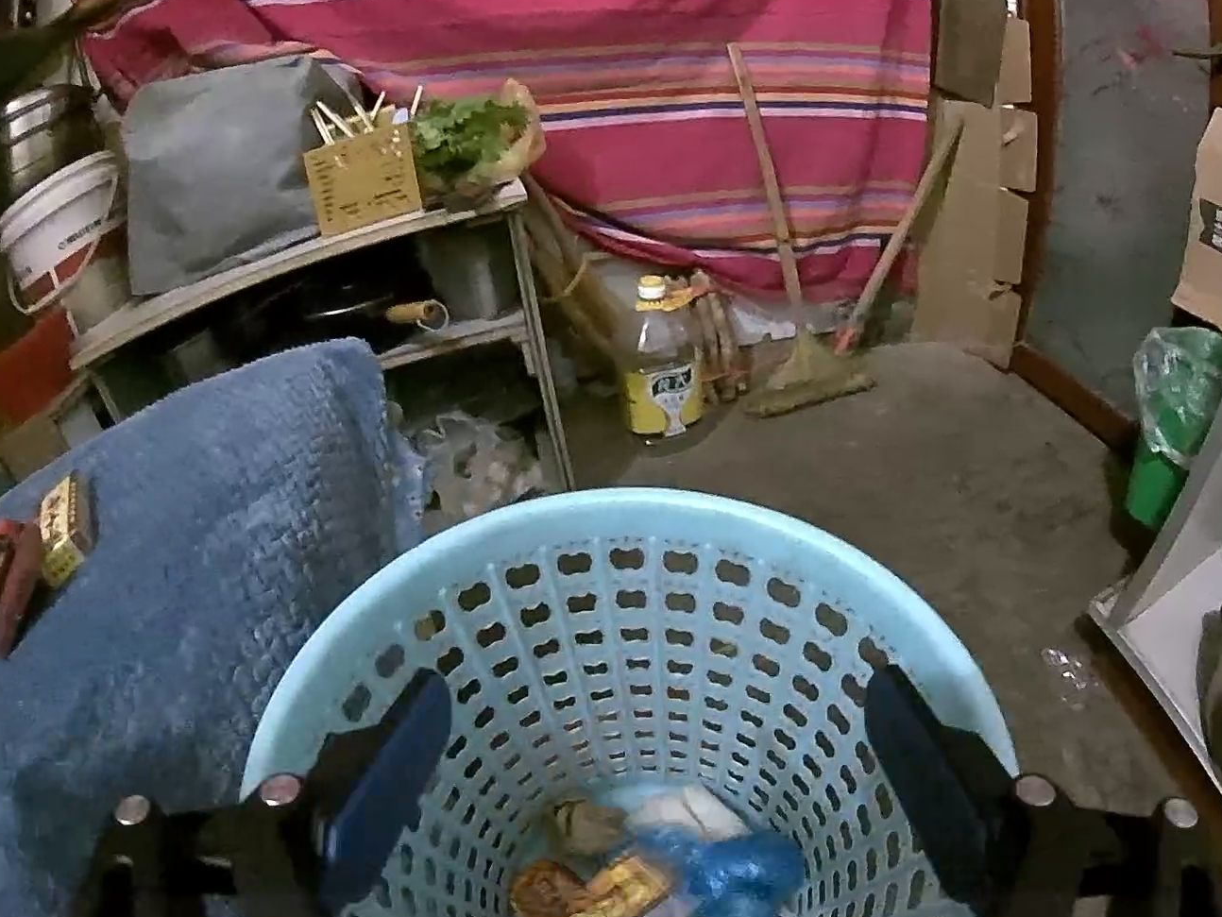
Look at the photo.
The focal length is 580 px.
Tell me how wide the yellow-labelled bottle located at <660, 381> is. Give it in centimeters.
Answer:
Approx. 14.1 centimeters
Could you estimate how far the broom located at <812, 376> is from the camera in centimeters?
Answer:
Approx. 123.0 centimeters
